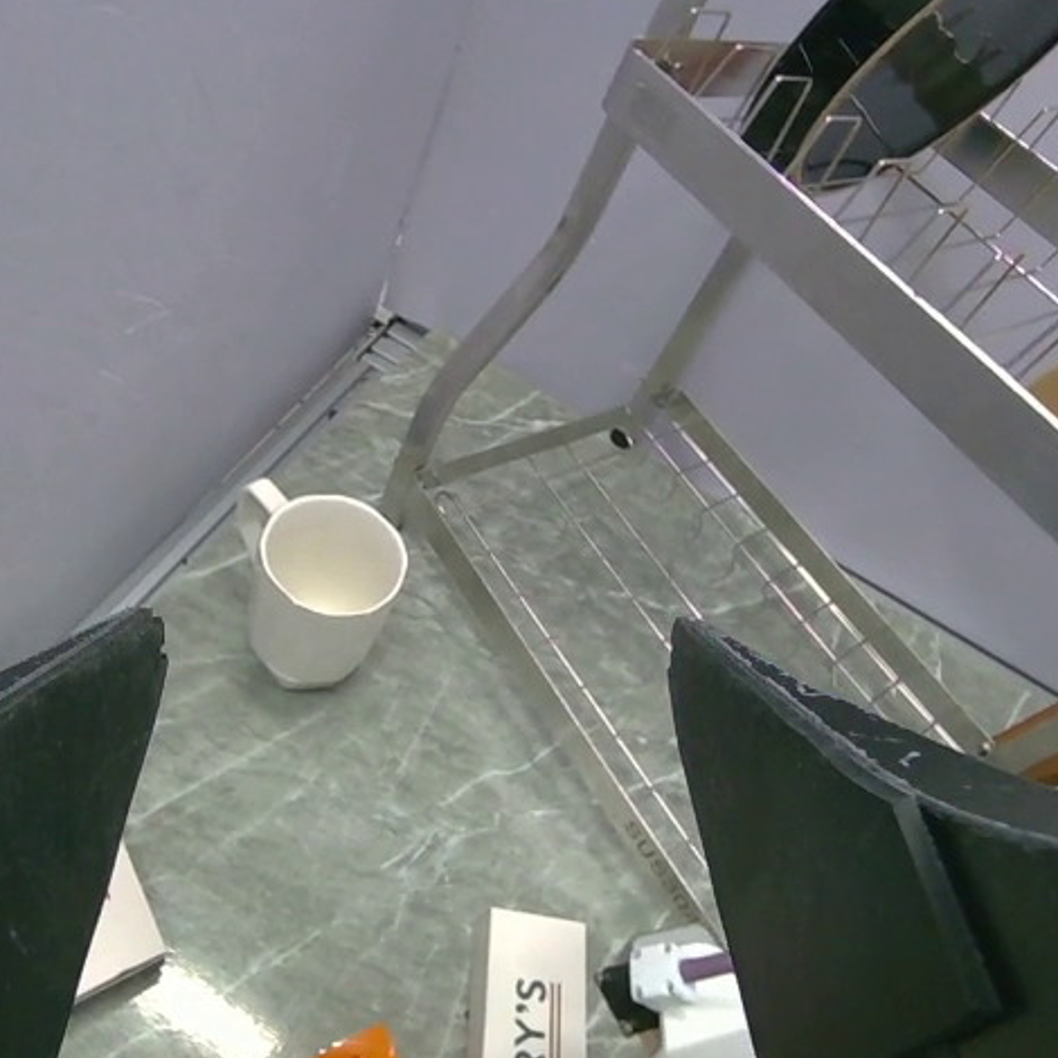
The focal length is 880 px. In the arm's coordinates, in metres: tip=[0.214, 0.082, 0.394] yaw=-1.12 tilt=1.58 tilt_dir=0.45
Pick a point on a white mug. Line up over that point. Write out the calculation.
White mug: at (329, 559)
Going straight down, the gripper lands at: (194, 1045)
Offset right in the picture ≈ 0.026 m
Offset up in the picture ≈ 0.251 m
Picture right, in the arm's axes = (cos(yaw), sin(yaw)) = (cos(-1.12), sin(-1.12)) = (0.436, -0.900)
Picture up, in the arm's axes = (-sin(yaw), cos(yaw)) = (0.900, 0.436)
Move = offset right × picture right + offset up × picture up = 0.026 × (0.436, -0.900) + 0.251 × (0.900, 0.436) = (0.237, 0.086) m
Target = tip + move = (0.214, 0.082) + (0.237, 0.086) = (0.451, 0.168) m
Length of the move = √(0.237² + 0.086²) = 0.252 m
Lined up to begin with (within 0.02 m)? 0.252 ≥ 0.02, so no
